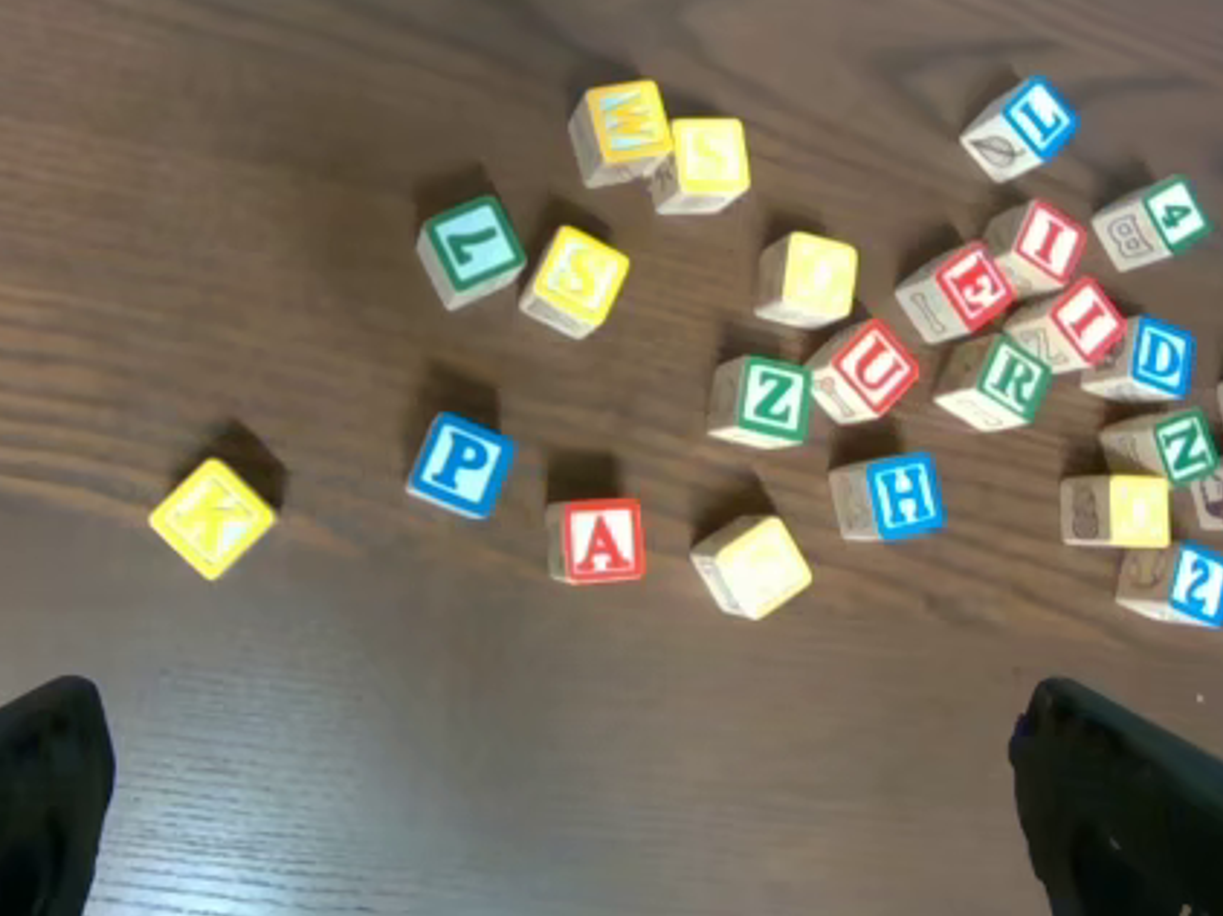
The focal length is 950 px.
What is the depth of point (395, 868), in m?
0.345
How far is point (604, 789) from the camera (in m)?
0.365
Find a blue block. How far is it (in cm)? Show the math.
Location: (462, 471)
Endpoints: (421, 448), (503, 485)
Apparent span = √((503 - 421)² + (485 - 448)²) = 90 px
True span ≈ 3.2 cm
Distance = focal length · true span / apparent span = 950 · 3.2 / 90 = 33.8 cm
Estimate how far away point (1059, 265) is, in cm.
40.6
